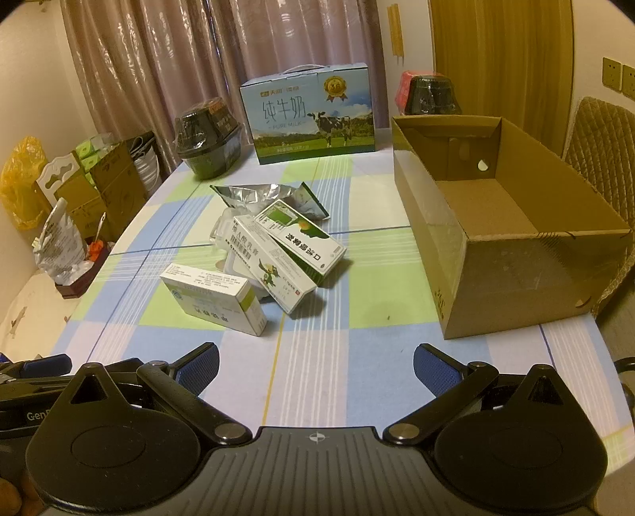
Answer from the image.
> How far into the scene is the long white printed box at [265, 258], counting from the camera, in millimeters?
329 mm.
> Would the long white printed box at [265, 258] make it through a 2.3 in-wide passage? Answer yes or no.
Yes.
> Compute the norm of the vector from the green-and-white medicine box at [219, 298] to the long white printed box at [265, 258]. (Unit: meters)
0.069 m.
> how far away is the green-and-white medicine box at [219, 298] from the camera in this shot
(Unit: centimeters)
29.8 cm.
